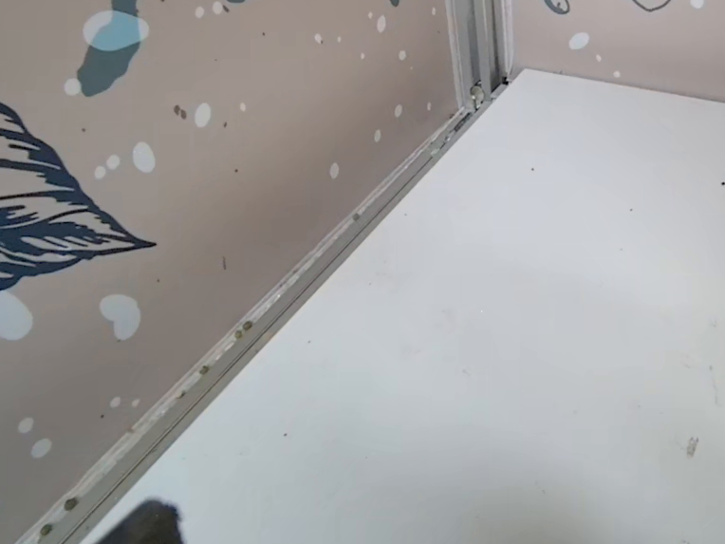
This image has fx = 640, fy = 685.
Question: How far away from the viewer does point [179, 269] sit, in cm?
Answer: Looks like 38.5 cm.

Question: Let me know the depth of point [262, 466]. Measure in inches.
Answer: Around 11.7 in.

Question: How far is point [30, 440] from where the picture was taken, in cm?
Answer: I'd say 35.0 cm.

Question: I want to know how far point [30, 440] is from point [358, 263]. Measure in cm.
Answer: Looks like 16.8 cm.

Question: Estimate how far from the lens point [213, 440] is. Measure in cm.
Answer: About 31.2 cm from the camera.

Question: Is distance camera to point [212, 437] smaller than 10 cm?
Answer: No

